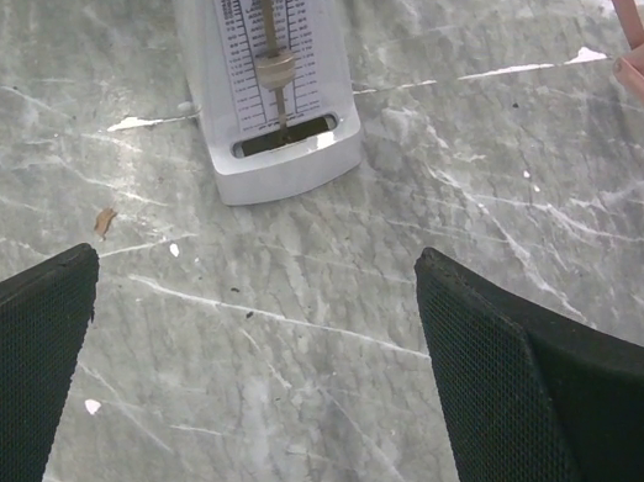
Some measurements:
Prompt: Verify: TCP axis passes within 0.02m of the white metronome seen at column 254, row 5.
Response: Nope

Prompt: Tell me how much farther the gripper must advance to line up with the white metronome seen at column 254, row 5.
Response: 7.6cm

